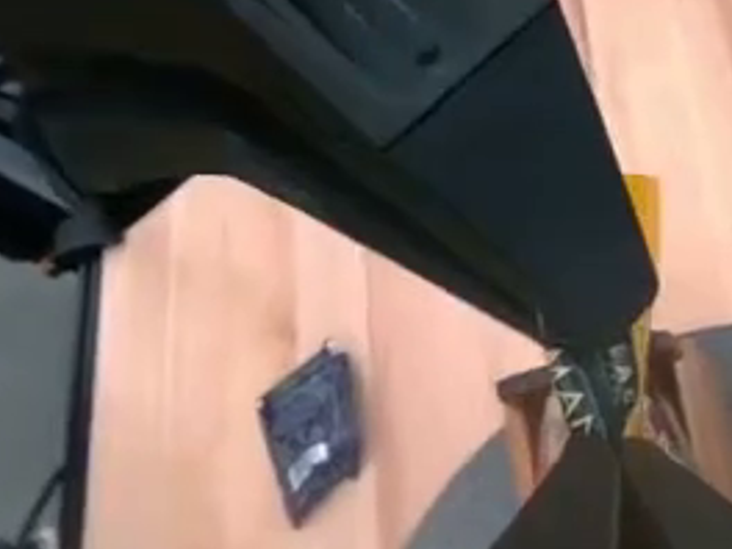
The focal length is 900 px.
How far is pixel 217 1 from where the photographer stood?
0.091 m

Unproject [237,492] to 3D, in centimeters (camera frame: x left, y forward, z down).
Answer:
(6.5, 47.9, 11.3)

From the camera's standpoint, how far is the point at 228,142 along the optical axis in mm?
122

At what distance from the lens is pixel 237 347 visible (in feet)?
1.683

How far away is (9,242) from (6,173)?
33.1cm

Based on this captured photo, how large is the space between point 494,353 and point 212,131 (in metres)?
0.314

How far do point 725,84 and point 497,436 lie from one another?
194mm

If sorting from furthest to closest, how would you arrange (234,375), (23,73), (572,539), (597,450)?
(234,375), (23,73), (597,450), (572,539)

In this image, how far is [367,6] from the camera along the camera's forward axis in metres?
0.099

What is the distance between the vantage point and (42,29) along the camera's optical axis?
0.099m

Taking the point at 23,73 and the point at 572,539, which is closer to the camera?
the point at 572,539

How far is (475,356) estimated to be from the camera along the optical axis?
0.425 meters

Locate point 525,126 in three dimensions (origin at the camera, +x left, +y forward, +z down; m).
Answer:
(-0.018, 0.100, -0.017)

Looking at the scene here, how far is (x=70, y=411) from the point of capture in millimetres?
571

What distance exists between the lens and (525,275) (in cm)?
10.0

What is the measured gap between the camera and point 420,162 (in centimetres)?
9.7

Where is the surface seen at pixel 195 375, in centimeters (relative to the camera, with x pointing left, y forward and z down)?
(9.3, 52.5, 5.8)

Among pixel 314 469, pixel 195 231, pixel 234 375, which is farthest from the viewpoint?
pixel 195 231

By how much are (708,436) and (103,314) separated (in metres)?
0.398

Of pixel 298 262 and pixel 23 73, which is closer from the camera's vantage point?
pixel 23 73

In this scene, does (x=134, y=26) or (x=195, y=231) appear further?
(x=195, y=231)

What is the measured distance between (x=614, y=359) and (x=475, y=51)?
41 millimetres

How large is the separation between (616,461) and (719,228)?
31.4 centimetres
